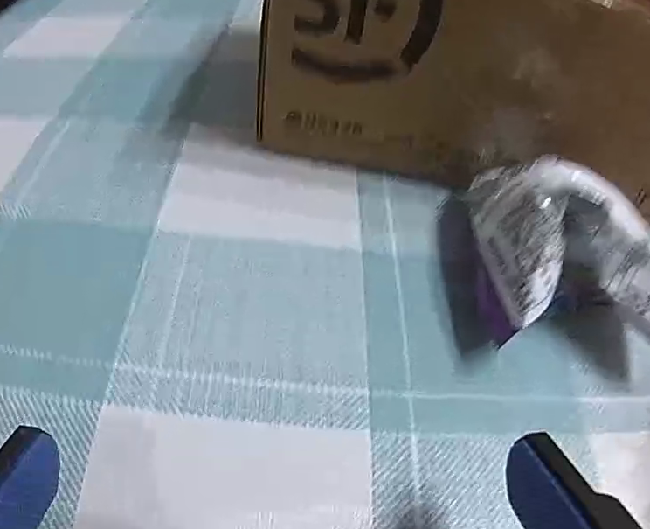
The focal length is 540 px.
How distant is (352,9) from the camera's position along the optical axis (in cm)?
20.5

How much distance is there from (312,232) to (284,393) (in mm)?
78

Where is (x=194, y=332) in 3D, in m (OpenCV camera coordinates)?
(-0.045, 0.024, 0.182)

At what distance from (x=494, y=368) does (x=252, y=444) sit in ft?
0.30

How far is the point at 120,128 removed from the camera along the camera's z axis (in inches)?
10.41

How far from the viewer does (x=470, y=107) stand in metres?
0.23

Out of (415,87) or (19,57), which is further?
(19,57)

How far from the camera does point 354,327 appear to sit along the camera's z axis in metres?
0.19

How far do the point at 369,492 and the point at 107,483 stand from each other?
7.7cm

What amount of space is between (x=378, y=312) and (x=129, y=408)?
0.313 ft

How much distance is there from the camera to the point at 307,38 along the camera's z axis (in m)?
0.22

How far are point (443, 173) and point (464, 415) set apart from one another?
0.13m

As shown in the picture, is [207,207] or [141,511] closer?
[141,511]

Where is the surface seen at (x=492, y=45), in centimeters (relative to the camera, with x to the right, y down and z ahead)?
(7.2, -9.2, 20.6)

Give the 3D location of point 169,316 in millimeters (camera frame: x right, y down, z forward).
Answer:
(-55, 18, 185)

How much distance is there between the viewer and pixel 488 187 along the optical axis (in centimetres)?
21.6

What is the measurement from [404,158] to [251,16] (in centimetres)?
22.9

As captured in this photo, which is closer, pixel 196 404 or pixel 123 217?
pixel 196 404

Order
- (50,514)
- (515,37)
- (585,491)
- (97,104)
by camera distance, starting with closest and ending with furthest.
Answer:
(585,491)
(50,514)
(515,37)
(97,104)

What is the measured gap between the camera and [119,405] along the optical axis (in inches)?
6.18

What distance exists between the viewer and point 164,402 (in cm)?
16.1

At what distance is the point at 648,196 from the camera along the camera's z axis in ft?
0.79

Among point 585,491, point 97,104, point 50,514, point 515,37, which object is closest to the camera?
point 585,491
